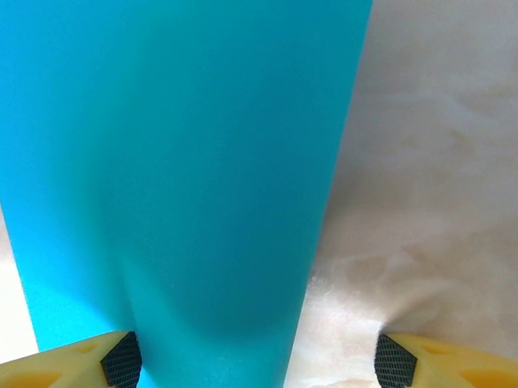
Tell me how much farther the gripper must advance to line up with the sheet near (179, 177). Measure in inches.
0.3 inches.
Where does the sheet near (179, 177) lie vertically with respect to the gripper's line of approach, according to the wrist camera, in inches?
Up: 1.8 inches.
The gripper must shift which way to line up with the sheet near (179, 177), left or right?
Left.
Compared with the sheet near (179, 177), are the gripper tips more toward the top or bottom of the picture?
Bottom.
